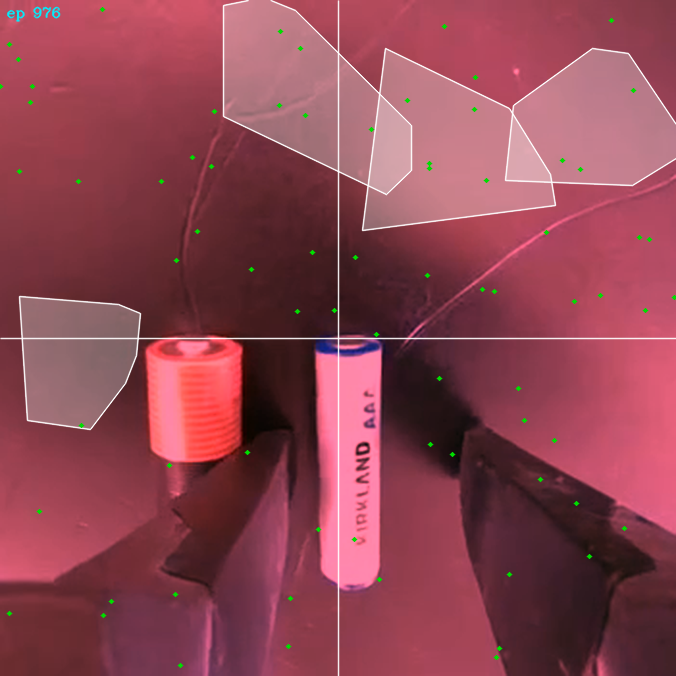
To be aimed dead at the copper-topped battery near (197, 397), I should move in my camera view up.
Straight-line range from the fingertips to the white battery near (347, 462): 0.016 m.
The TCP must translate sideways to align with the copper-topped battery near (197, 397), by 0.026 m left.
